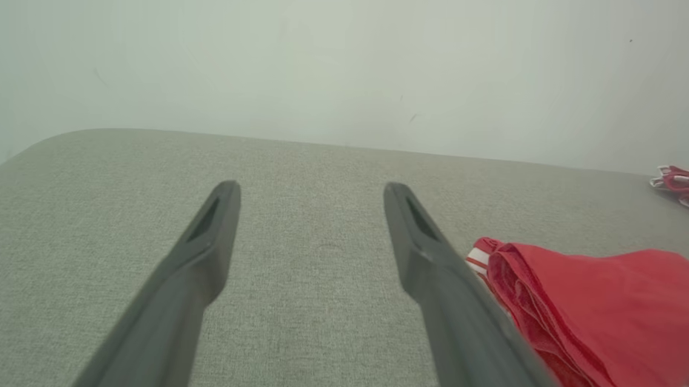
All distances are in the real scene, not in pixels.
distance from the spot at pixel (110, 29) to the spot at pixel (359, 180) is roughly 0.494 m
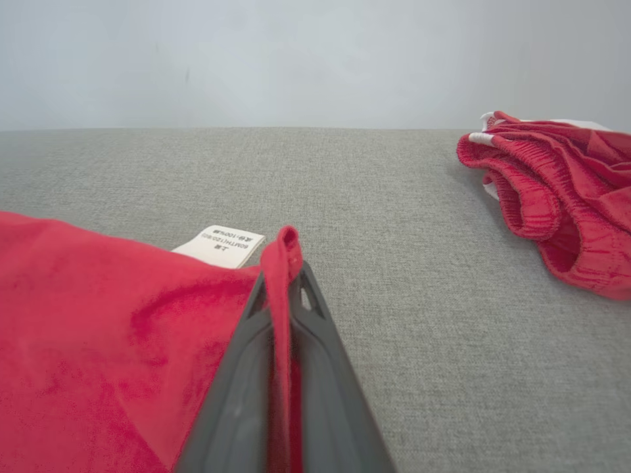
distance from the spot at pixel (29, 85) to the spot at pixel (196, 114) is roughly 0.246 m
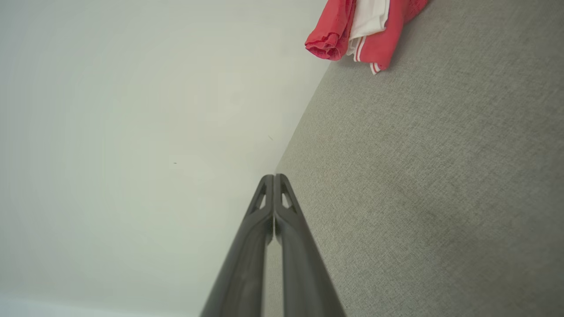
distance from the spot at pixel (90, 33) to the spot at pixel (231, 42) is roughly 0.332 m
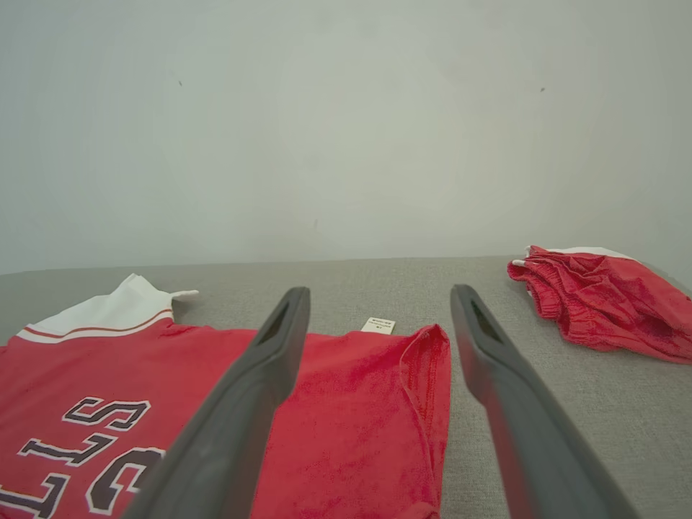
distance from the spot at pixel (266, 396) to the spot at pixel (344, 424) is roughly 0.187 m
